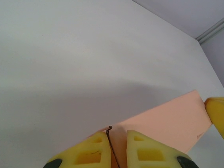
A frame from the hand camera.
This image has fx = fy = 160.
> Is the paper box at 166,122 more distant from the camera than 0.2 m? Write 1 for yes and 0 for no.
0
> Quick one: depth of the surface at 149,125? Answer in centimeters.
10.5
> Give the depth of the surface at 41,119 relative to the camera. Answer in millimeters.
161
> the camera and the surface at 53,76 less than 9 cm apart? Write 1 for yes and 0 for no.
0
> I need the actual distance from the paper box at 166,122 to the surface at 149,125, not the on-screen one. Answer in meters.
0.019
